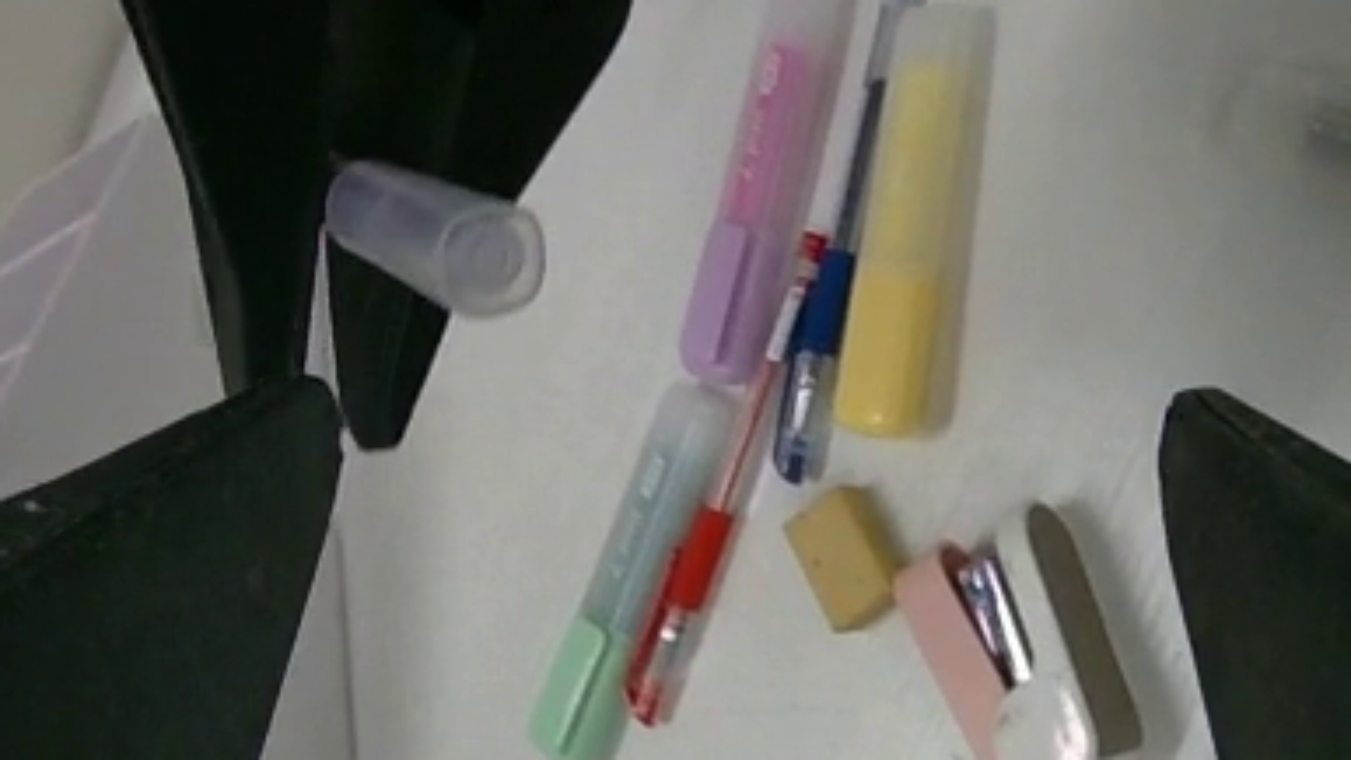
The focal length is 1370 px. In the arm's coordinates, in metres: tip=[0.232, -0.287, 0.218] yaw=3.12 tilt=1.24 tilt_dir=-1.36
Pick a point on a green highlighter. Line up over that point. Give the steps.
Green highlighter: pixel (610, 607)
Spot straight below the gripper: (1263, 538)
Gap right in the image: about -0.185 m
Gap up in the image: about -0.013 m
Image right, in the arm's axes = (cos(yaw), sin(yaw)) = (cos(3.12), sin(3.12)) = (-1.000, 0.022)
Image up, in the arm's axes = (-sin(yaw), cos(yaw)) = (-0.022, -1.000)
Move = gap right * image right + gap up * image up = -0.185 * (-1.000, 0.022) + (-0.013) * (-0.022, -1.000) = (0.185, 0.009) m
Target = tip + move = (0.232, -0.287) + (0.185, 0.009) = (0.417, -0.278) m
Distance to move = sqrt(0.185^2 + 0.009^2) = 0.185 m
Lined up already (within 0.02 m)? 0.185 >= 0.02, so no
